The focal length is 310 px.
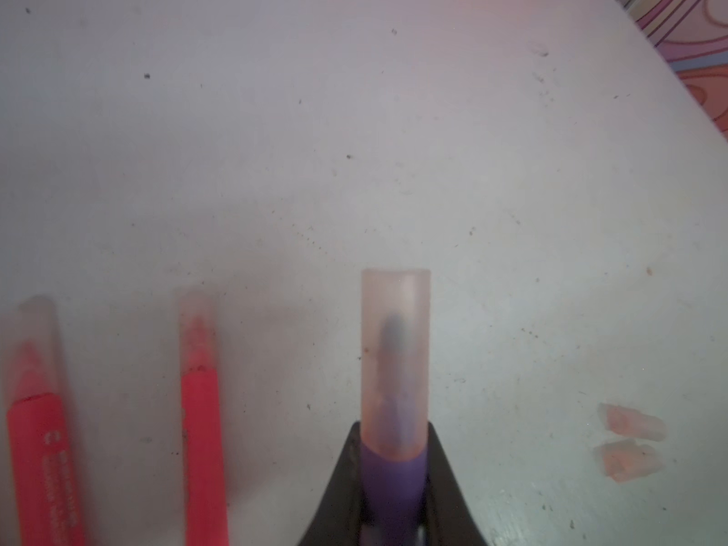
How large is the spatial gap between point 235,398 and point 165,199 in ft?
0.381

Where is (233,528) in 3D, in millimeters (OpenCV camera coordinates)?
(-57, 107, 143)

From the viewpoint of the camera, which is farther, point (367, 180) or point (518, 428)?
point (367, 180)

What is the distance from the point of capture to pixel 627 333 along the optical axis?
0.762ft

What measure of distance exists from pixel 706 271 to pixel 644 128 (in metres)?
0.181

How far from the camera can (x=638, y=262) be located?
265mm

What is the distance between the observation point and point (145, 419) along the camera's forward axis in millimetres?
150

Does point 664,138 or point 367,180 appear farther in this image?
point 664,138

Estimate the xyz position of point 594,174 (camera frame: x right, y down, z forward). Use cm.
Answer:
(24.0, -9.5, 29.6)

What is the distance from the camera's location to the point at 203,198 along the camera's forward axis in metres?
0.194

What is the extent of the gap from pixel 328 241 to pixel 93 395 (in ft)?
0.438

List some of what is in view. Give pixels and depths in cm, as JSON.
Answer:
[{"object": "purple pen", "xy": [391, 476], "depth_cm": 6.4}]

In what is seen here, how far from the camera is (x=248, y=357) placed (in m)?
0.168

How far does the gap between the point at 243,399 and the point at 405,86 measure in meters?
0.268

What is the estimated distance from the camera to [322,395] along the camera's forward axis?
0.170m

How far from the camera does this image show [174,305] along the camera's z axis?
169mm

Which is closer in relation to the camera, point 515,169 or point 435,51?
point 515,169

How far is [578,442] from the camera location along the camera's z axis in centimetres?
19.2
